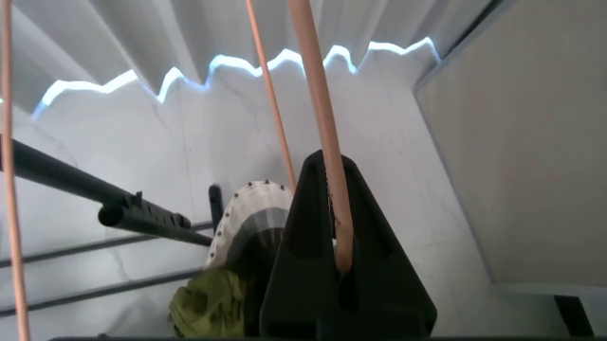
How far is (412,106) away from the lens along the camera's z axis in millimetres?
1247

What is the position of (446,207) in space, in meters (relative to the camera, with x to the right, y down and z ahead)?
(0.542, 0.138, 1.143)

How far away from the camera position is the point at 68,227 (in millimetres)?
1003

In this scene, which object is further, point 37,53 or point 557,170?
point 37,53

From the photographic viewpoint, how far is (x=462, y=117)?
107.3 centimetres

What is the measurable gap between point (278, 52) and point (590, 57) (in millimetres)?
904

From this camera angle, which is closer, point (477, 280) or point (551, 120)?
point (551, 120)

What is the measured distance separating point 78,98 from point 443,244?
1.43 m

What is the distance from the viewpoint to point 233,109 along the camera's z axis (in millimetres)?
1164

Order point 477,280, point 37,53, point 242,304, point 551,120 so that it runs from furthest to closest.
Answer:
point 477,280 → point 37,53 → point 551,120 → point 242,304

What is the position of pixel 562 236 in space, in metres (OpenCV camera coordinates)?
(0.715, 0.178, 0.827)

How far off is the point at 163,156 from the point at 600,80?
1.25m

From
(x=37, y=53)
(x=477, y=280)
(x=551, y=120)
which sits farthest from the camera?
(x=477, y=280)

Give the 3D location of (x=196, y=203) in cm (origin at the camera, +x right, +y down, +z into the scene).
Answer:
(-35.8, 11.1, 106.2)

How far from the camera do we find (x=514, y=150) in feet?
2.99

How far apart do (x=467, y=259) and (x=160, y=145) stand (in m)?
1.18

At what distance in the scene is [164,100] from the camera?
114.5cm

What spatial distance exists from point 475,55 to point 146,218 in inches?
41.57

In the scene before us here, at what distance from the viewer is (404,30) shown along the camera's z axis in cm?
118.2

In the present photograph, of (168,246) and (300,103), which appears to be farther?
(300,103)

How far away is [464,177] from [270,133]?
0.73 m

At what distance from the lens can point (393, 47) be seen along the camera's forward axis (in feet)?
4.21

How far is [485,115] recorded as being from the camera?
98.7 cm
